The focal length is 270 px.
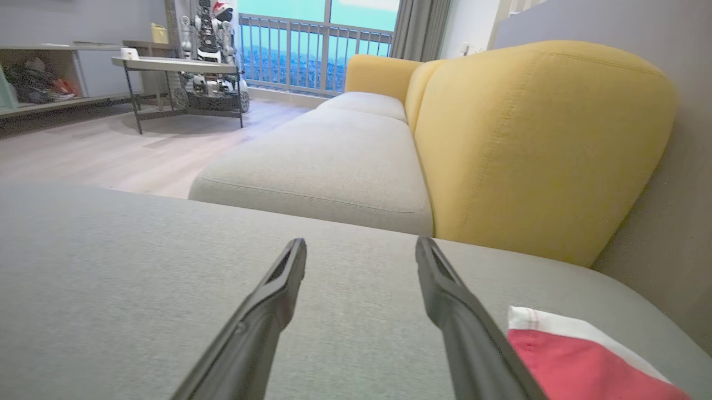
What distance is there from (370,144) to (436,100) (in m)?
0.313

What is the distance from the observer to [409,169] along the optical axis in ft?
2.605

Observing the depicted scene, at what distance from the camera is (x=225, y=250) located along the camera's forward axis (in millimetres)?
322

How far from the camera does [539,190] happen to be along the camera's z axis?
477mm

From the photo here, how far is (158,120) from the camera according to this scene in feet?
7.241

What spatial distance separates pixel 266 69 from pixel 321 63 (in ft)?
2.571

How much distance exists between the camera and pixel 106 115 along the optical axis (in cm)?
217.8

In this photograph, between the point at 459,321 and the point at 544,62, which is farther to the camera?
the point at 544,62

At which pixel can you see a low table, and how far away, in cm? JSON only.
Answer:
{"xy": [172, 63], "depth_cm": 172.4}

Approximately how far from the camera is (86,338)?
20.8 cm

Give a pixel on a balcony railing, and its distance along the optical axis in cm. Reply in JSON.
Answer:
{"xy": [312, 53], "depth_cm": 359.2}

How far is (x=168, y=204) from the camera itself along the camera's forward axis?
0.411 metres

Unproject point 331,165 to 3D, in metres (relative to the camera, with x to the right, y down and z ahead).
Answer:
(-0.062, -0.141, 0.680)

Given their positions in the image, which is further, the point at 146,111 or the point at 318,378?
the point at 146,111

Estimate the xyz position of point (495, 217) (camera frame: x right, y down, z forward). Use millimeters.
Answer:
(263, -10, 519)

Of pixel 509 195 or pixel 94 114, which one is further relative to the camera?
pixel 94 114

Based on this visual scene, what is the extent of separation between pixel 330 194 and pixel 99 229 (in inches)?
14.93

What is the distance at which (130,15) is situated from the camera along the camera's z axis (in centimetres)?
248.6

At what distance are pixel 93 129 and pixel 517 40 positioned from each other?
263.5cm
